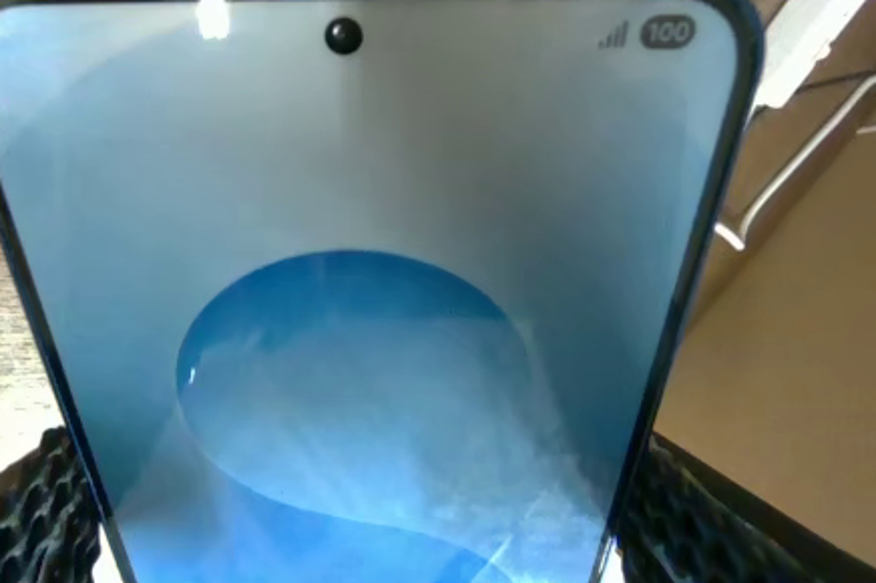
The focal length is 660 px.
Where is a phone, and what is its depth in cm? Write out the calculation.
Location: (352, 177)
Opposite edges: (17, 280), (694, 280)
Apparent size = 694 - 17 = 677 px
Physical size: about 8.1 cm
Depth = focal length * physical size / apparent size = 660 * 8.1 / 677 = 7.9 cm
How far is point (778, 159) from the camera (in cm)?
60.2
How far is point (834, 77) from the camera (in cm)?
55.9
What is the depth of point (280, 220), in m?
0.07
